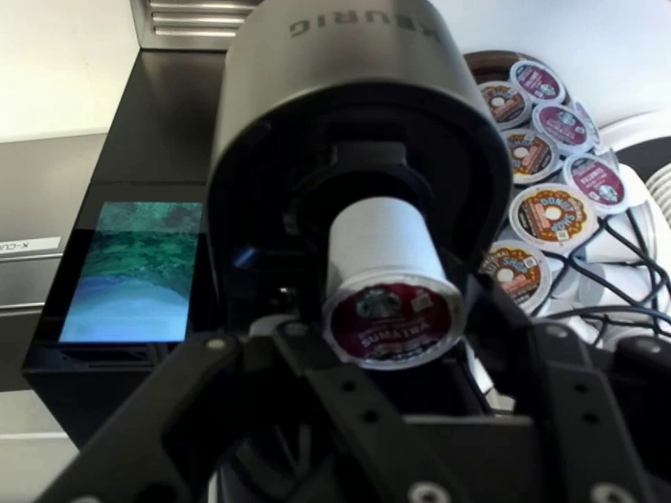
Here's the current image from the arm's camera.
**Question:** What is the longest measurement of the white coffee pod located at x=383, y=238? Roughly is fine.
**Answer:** 0.06 m

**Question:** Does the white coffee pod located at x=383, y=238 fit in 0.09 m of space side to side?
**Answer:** yes

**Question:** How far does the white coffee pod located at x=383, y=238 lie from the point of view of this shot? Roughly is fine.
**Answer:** 0.16 m

